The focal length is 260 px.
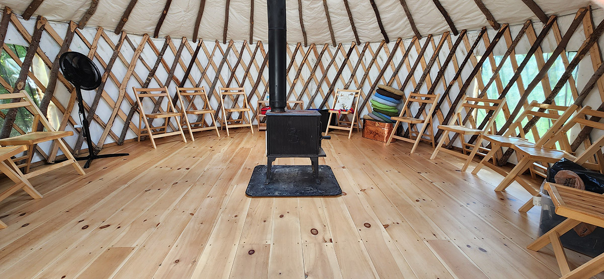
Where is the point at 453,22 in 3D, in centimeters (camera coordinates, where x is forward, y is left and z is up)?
(308, -177, 137)

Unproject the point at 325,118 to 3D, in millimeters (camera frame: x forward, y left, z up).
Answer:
(4262, -387, 338)

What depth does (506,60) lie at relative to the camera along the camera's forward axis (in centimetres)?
279

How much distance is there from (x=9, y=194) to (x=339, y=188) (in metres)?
2.15

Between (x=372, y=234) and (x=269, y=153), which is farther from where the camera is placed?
(x=269, y=153)

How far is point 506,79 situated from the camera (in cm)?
282

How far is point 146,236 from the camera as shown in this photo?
140 cm

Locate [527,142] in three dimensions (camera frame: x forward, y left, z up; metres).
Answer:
(2.06, -1.76, -0.03)

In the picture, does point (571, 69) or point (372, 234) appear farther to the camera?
point (571, 69)

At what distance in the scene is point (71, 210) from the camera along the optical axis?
167cm

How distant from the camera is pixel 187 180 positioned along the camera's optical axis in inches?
86.7

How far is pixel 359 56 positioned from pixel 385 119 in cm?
119

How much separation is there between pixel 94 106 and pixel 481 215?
389 cm

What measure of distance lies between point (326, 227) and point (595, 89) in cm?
245

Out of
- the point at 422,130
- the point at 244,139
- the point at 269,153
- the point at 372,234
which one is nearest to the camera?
the point at 372,234

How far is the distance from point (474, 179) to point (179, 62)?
154 inches

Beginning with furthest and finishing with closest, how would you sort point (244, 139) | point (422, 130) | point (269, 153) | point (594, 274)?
point (244, 139) → point (422, 130) → point (269, 153) → point (594, 274)

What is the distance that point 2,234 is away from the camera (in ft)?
4.65

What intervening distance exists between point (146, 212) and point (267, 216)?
0.76 metres

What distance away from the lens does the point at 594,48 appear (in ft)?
6.88

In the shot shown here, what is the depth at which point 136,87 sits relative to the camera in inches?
135

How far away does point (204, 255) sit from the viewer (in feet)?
4.12

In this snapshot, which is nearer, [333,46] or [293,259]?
[293,259]
